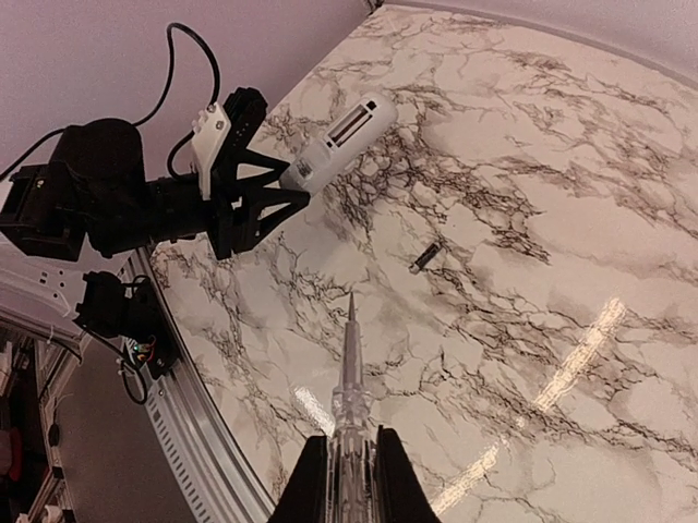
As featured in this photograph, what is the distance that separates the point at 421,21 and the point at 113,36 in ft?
1.751

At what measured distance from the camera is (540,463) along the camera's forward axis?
10.12 inches

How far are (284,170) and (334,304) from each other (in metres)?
0.159

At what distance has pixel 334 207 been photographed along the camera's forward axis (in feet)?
1.584

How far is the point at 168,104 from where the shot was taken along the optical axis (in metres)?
0.601

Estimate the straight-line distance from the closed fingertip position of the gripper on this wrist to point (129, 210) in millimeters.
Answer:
255

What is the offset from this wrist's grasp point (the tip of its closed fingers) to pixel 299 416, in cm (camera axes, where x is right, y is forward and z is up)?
(-4.7, 29.2, -12.2)

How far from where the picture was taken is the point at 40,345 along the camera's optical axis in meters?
0.851

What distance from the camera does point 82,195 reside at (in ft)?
0.793

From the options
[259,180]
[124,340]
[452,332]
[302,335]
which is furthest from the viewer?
[124,340]

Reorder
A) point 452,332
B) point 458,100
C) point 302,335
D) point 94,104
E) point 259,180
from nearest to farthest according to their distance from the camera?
point 452,332 → point 259,180 → point 302,335 → point 458,100 → point 94,104

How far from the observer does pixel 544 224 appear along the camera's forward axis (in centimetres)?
33.9

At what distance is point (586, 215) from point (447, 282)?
16.1 cm

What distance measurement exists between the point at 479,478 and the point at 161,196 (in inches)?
14.51

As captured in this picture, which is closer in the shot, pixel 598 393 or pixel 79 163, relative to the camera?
pixel 79 163

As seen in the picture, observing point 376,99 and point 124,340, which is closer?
point 376,99

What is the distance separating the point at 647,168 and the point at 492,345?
0.843 ft

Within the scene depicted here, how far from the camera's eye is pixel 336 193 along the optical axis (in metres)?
0.492

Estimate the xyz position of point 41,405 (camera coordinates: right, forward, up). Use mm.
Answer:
(-783, 717, -386)

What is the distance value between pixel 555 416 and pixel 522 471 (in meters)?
0.055

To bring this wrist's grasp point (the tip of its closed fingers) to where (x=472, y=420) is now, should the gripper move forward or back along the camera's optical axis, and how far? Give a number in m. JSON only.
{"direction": "forward", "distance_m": 0.209}

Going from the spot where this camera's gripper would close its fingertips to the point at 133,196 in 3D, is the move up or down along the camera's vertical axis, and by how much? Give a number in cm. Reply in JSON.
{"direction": "up", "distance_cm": 9.7}

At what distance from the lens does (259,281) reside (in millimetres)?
495

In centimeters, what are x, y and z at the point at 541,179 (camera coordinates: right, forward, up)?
(21.6, 35.8, 8.5)

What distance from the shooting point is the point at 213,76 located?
623 millimetres

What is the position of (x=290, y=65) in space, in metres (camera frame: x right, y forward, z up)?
(-0.103, 0.703, 0.398)
